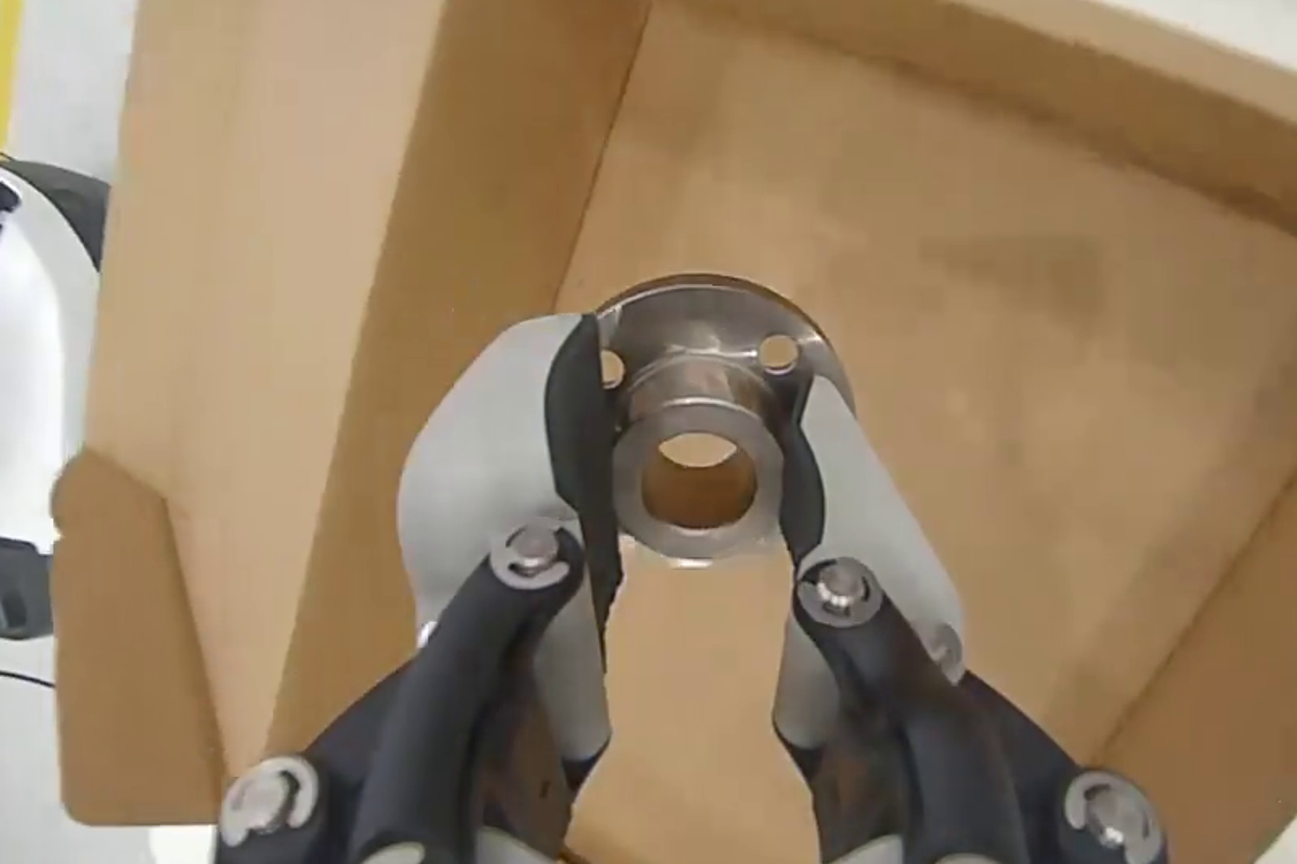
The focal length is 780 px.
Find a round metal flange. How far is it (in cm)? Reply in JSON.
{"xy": [716, 356], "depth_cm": 12.7}
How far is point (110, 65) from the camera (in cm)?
129.5
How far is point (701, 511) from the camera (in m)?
0.129
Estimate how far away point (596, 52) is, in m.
0.212
